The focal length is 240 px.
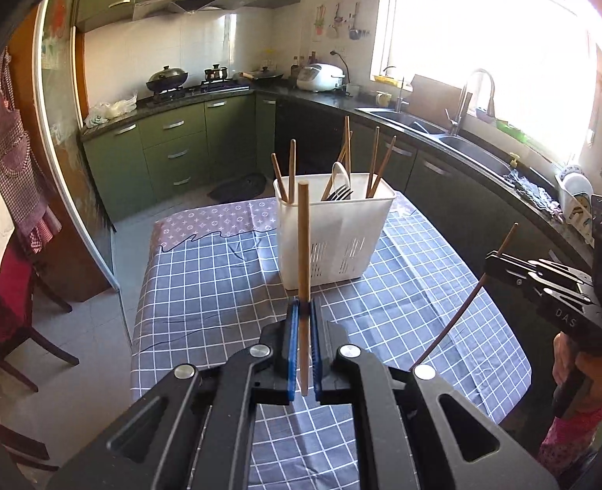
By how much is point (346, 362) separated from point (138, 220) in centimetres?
194.0

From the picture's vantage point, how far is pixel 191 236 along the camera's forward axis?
0.433 meters

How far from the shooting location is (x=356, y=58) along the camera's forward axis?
4.291ft

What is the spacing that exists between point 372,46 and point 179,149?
1525mm

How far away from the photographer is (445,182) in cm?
76.2

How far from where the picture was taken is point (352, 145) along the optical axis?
1.068 meters

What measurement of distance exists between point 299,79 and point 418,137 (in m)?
1.066

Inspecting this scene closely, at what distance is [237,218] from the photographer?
1.567 feet

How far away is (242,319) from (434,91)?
4.880ft

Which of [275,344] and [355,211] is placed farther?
[355,211]

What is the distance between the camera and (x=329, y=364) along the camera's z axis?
7.8cm

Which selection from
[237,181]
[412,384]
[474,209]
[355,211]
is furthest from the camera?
[237,181]

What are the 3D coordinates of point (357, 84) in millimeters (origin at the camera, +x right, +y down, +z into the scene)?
(405, -1168, 1426)

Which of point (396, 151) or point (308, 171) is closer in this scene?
point (396, 151)

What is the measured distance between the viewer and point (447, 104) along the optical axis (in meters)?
0.980

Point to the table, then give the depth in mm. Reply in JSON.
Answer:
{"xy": [211, 286], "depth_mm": 353}

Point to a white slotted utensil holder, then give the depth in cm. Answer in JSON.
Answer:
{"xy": [334, 232], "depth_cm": 28.8}

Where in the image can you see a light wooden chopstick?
(304, 240)

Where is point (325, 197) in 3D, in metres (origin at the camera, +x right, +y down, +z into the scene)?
(0.032, -0.062, 0.311)

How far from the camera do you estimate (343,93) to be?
4.769 ft
